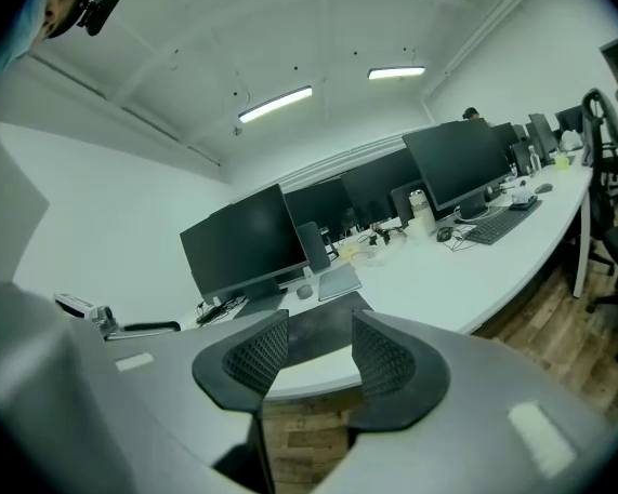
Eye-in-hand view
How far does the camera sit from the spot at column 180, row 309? Approximately 165.1 centimeters.
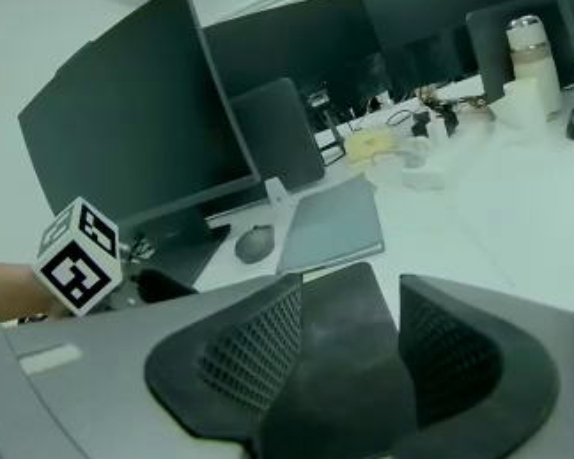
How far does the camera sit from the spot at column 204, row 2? Approximately 259.6 centimeters.
